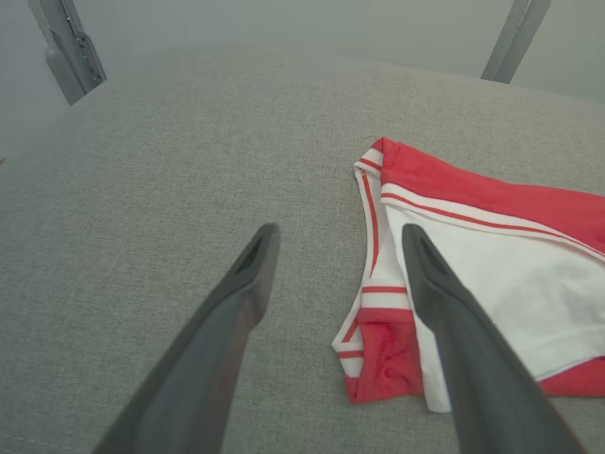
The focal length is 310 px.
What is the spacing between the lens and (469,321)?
0.066 metres

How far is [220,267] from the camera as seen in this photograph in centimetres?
20.0

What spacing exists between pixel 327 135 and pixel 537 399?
10.16 inches

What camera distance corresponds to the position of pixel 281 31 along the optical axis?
0.686m

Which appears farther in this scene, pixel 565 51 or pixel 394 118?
pixel 565 51

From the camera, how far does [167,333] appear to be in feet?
0.587

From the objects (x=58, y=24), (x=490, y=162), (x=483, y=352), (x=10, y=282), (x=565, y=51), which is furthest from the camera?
(x=58, y=24)

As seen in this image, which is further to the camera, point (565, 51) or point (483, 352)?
point (565, 51)

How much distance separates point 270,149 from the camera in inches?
10.50

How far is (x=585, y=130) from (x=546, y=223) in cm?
23.3

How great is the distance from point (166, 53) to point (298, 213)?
13.41 inches

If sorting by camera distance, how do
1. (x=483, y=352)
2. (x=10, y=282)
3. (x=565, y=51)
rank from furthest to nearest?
(x=565, y=51) → (x=10, y=282) → (x=483, y=352)

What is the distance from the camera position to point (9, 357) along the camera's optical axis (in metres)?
0.171

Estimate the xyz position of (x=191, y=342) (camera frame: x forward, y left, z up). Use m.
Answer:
(0.068, 0.023, -0.025)

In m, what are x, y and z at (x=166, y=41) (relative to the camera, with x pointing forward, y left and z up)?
(0.743, 0.327, 0.448)

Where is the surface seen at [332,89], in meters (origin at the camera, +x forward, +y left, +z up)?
(0.340, -0.034, 0.156)

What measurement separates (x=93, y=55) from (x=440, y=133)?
90.4 centimetres

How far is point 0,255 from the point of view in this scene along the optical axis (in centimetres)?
20.5

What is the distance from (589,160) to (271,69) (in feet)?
1.192

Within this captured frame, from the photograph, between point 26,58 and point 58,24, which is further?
point 58,24

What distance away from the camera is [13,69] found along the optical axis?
0.581 meters

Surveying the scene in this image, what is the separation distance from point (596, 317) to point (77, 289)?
12.06 inches

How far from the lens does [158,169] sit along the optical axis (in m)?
0.250
